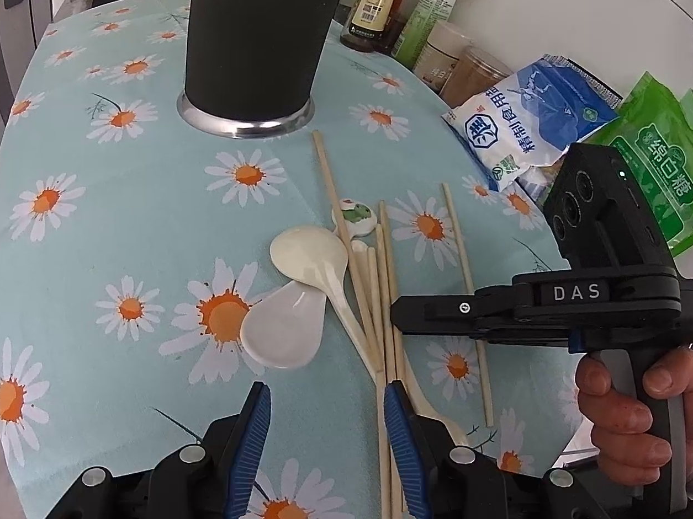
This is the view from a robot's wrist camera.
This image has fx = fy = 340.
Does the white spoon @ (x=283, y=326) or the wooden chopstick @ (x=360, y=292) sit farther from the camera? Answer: The wooden chopstick
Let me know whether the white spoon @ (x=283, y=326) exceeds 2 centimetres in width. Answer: Yes
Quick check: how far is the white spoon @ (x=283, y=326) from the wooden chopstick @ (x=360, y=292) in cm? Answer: Around 5.6 centimetres
